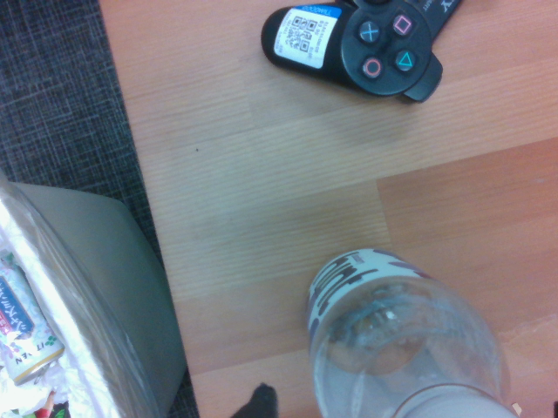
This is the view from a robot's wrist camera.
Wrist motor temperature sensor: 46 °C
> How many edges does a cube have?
Twelve edges
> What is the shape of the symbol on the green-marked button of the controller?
A triangle
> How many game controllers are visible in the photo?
There is one game controller visible.
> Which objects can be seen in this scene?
The scene contains a clear bottle, a black game controller, a wooden surface and a bin with a liner and discarded items inside.
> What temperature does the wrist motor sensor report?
The wrist motor sensor reports a temperature of 46 °C.
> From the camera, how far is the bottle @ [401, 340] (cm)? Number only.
15.4
